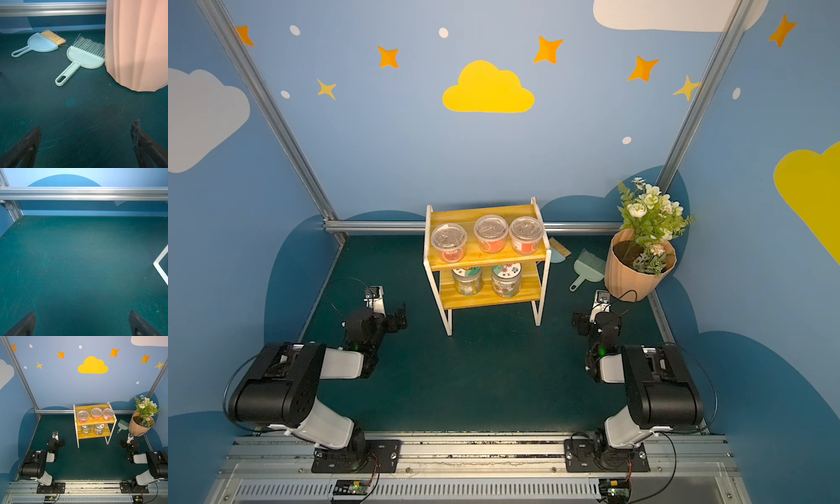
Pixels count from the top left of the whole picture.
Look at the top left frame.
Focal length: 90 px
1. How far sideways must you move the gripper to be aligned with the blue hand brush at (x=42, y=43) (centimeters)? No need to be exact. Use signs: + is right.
-14
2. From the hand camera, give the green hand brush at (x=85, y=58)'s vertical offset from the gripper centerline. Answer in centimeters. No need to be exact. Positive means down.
-2
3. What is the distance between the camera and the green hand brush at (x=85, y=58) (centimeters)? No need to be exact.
26
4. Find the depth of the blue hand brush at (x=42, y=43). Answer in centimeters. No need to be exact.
30
